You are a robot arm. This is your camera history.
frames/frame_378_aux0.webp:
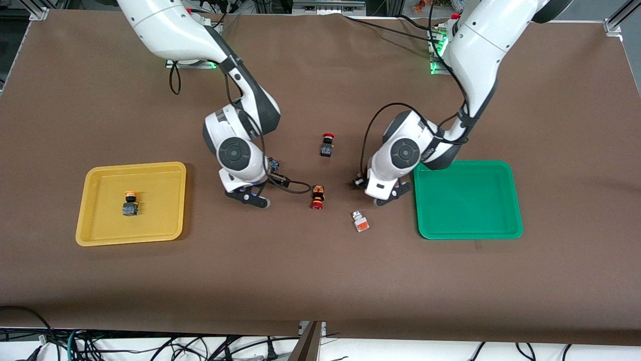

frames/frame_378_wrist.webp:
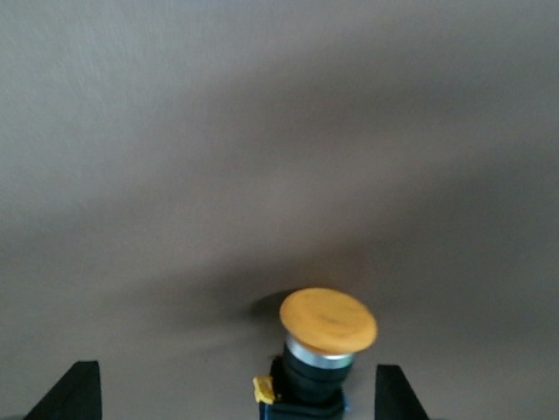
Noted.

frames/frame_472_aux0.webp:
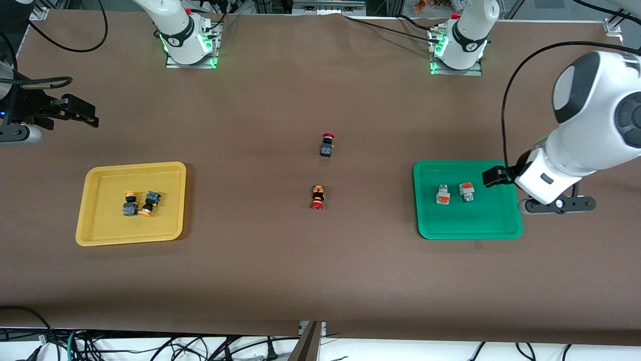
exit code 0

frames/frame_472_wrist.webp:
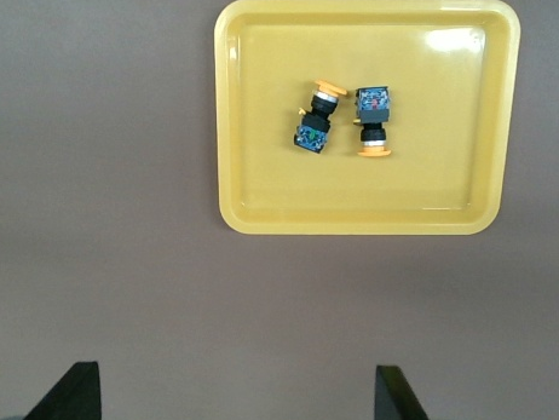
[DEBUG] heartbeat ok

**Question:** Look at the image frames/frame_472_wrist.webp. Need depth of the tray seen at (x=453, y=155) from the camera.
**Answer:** ~56.8 cm.

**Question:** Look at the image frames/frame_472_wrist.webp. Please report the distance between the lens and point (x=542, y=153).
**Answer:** ~56.5 cm.

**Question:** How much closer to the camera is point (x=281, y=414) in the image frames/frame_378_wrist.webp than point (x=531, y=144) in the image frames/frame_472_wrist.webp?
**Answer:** 36.8 cm.

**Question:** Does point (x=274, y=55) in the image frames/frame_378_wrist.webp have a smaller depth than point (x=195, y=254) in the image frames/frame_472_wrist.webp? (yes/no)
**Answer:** Yes.

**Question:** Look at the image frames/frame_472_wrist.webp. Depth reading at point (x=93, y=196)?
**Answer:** ~58.1 cm.

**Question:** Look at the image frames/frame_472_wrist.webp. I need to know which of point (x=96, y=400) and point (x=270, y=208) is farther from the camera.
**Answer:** Point (x=270, y=208).

